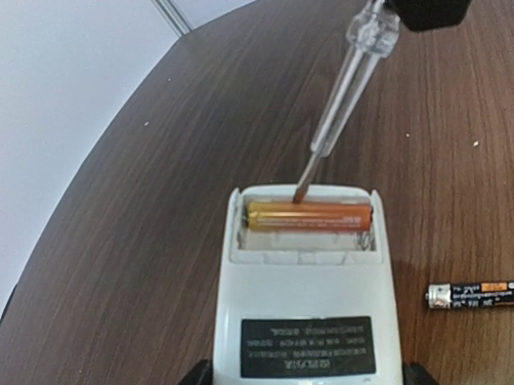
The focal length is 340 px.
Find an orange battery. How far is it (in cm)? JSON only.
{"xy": [266, 216], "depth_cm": 11.7}
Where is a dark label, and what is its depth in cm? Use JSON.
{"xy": [320, 347], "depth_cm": 8.8}
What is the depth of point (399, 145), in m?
0.198
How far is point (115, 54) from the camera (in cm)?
54.7
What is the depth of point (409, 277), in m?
0.149
